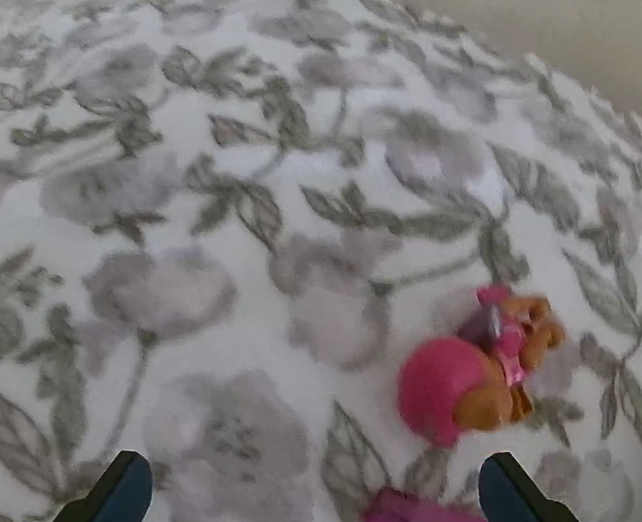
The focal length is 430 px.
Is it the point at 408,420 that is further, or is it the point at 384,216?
the point at 384,216

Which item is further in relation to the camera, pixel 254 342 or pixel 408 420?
pixel 254 342

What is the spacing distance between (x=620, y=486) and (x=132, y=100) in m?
0.347

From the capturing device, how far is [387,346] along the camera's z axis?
0.570 feet

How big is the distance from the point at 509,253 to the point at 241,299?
133 millimetres

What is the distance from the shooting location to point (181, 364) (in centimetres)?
16.1

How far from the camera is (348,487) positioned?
0.144 m

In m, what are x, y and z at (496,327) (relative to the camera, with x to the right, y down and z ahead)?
(0.068, 0.024, 0.155)

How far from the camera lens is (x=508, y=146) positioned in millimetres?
247

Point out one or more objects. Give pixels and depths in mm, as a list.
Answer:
- floral blanket [106,279]: 176 mm

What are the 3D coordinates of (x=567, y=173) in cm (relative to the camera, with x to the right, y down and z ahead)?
(15.8, -6.3, 24.3)

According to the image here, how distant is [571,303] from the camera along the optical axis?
0.638ft

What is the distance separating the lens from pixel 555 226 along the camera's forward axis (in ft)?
0.715

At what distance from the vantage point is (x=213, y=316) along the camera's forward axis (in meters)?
0.173

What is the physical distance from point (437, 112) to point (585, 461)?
212 mm

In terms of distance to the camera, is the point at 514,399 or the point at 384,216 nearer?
the point at 514,399

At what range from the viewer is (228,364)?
0.163 metres

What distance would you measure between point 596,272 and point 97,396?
257 mm
